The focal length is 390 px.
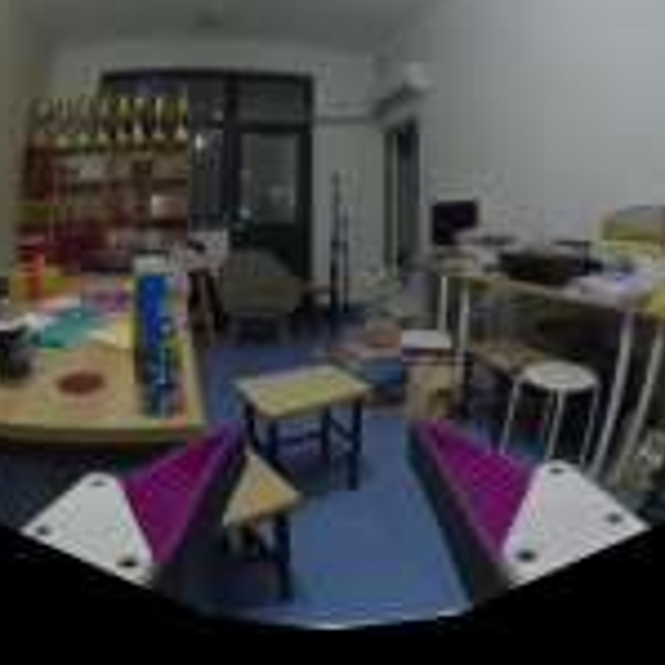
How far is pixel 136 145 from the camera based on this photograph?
116.98 inches

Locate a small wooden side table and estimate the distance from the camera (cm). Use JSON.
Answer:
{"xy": [301, 408], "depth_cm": 120.7}

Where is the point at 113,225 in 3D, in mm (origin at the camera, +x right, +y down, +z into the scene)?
(-2092, -949, 3192)

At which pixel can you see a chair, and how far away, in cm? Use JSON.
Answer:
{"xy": [261, 283], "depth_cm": 328.2}

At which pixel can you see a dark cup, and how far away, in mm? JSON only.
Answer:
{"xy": [11, 350], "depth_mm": 473}

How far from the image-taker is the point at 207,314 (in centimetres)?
346.3

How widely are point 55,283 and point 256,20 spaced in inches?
128.44

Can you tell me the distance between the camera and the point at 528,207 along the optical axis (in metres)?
2.109

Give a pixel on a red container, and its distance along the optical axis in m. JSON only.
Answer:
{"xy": [78, 381], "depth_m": 0.552}

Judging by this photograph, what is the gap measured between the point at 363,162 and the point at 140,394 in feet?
13.607

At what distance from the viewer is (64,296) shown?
110.5 centimetres

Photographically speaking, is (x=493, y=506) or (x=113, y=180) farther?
(x=113, y=180)

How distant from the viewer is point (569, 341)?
1646mm

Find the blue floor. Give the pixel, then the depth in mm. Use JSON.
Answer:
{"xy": [359, 537], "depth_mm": 1203}

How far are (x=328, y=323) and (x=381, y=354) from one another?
6.322ft

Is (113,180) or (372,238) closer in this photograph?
(113,180)

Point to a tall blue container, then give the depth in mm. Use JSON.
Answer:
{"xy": [153, 323], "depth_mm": 445}

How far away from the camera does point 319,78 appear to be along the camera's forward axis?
3.615 metres

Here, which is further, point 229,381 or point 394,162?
point 394,162

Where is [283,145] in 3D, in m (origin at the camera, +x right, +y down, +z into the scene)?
(-0.524, -1.952, 3.742)

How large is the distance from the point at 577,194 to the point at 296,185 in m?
2.926

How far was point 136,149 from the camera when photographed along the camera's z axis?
302.6 cm

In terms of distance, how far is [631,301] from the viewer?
114.7 cm
